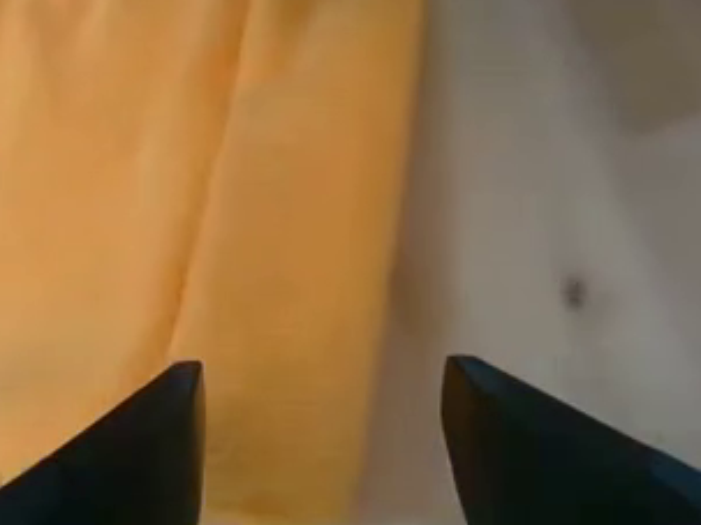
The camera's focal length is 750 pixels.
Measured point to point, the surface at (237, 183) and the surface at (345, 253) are 1.2 inches apart.
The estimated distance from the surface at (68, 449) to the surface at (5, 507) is 0.5 inches.
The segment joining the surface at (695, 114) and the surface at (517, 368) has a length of 2.2 inches.
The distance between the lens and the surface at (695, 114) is 5.8 inches.
